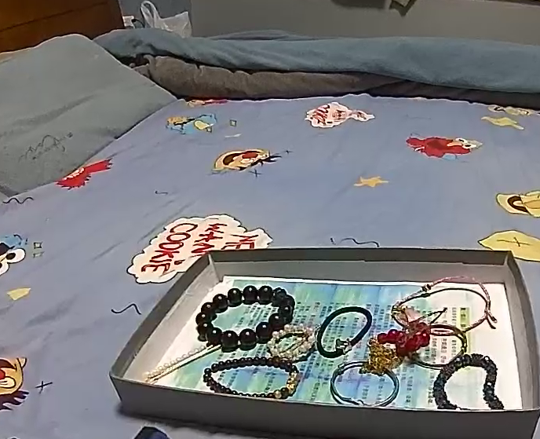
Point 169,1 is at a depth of 2.25m.
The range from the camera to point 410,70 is 1.15m.
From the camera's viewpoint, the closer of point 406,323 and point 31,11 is point 406,323.
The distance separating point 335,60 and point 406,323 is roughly 0.98m.
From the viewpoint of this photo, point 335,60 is 1.21m away.
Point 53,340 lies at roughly 0.43m from the camera.
